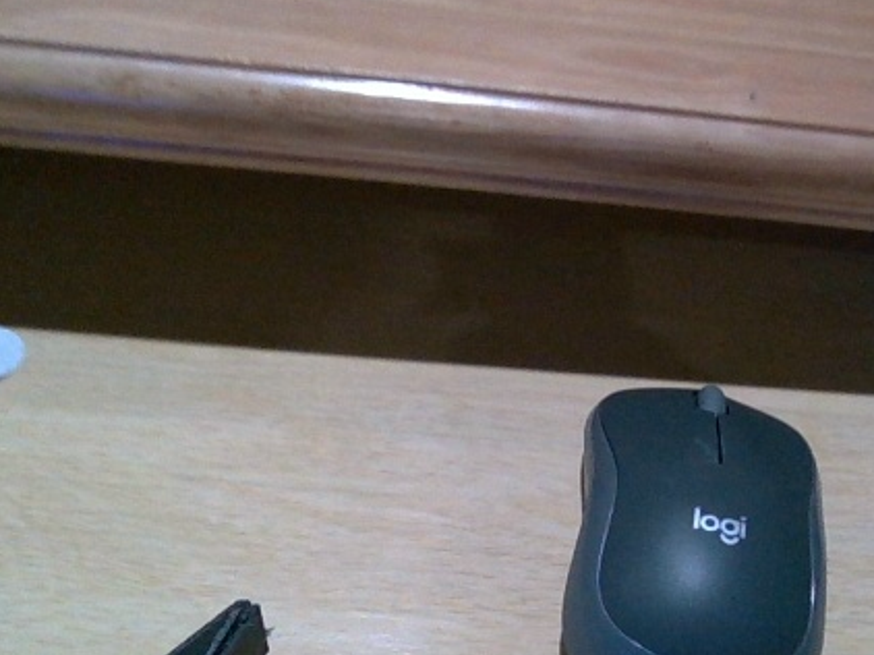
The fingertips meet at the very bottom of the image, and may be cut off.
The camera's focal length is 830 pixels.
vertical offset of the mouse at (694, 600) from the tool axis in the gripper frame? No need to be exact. 4 centimeters down
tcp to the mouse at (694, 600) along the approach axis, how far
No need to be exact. 5 centimeters
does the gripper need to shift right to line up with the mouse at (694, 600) Yes
